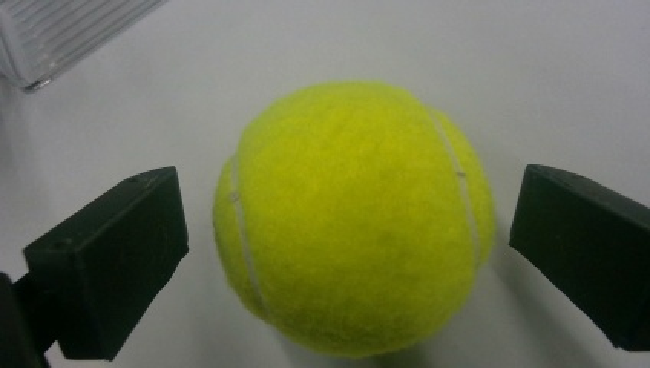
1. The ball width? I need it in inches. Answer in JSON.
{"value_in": 2.2}
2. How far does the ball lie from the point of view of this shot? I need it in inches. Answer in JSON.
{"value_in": 2.2}
